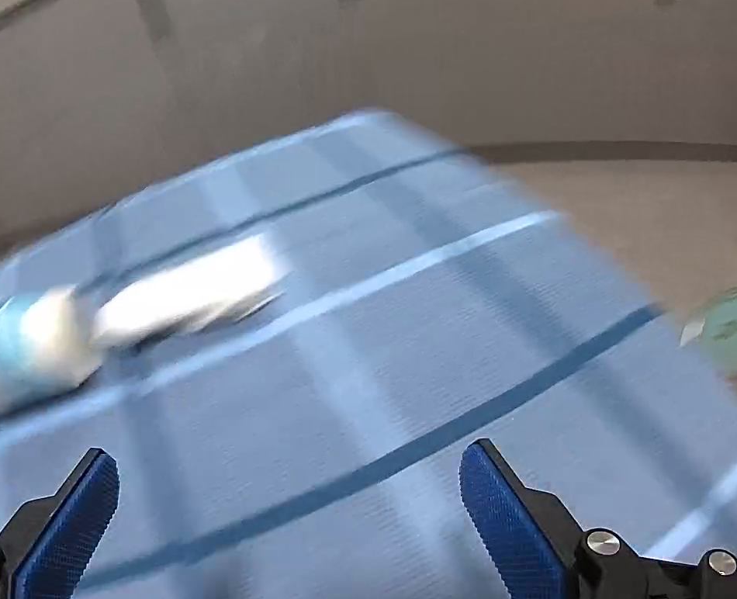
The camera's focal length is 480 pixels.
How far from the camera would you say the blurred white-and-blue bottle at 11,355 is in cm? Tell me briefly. Looks like 20.8 cm.
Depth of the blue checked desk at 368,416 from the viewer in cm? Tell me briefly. Estimated at 22.8 cm.
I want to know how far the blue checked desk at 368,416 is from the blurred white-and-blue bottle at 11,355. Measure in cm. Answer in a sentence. My estimate is 19.7 cm.
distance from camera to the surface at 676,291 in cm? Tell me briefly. Depth: 92.3 cm.
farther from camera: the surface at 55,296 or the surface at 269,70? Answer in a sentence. That's the surface at 269,70.
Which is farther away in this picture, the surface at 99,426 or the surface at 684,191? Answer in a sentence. My answer is the surface at 684,191.
